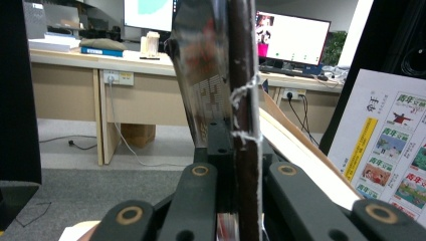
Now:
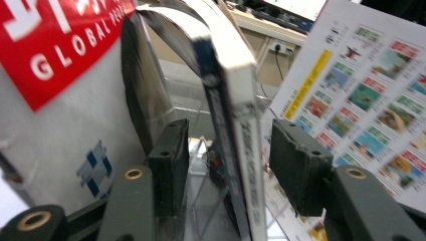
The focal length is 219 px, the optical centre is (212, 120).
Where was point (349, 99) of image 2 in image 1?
[413, 165]
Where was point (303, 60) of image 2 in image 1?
[347, 129]
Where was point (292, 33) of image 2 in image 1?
[301, 80]
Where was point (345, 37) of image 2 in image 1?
[387, 104]
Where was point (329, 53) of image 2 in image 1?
[373, 120]
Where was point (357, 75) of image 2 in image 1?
[414, 140]
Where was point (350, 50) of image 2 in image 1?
[397, 116]
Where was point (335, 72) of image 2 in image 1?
[386, 138]
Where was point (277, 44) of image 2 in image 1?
[289, 92]
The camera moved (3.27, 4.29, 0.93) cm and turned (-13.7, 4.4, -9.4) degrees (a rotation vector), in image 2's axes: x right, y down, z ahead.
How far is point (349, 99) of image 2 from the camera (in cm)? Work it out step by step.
Same point in image 1: (413, 165)
Lens distortion: small
Corrected for the turn = (413, 165) rotated by (13.7, -4.4, 9.4) degrees = (373, 139)
Disparity in y = 139 - 99 = 40 px
Pixels from centre = 139 - 120 = 19 px
Depth = (focal length * move down - pixels from centre * move ahead) / disparity = (219 * 4.29 - 19 * 0.93) / 40 = (939.51 - 17.67) / 40 = 921.84 / 40 = 23.0 cm
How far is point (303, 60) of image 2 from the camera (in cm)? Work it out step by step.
Same point in image 1: (347, 129)
Lens distortion: small
Corrected for the turn = (347, 129) rotated by (13.7, -4.4, 9.4) degrees = (327, 97)
Disparity in y = 97 - 60 = 37 px
Pixels from centre = 97 - 120 = -23 px
Depth = (focal length * move down - pixels from centre * move ahead) / disparity = (219 * 4.29 - (-23) * 0.93) / 37 = (939.51 - (-21.39)) / 37 = 960.9 / 37 = 26.0 cm
